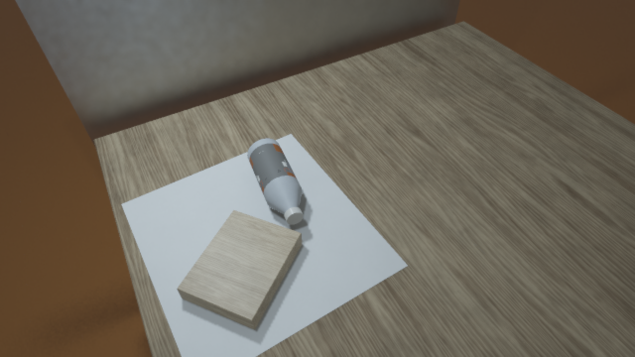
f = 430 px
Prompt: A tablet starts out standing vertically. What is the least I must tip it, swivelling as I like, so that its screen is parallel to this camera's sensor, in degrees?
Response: 47°

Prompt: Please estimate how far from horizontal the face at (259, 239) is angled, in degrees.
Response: 0°

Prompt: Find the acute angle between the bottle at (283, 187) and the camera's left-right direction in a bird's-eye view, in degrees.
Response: 68°

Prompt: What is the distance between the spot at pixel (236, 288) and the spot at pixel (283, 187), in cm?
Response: 18.6 cm

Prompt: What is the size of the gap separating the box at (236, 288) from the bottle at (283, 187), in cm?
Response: 1.1 cm

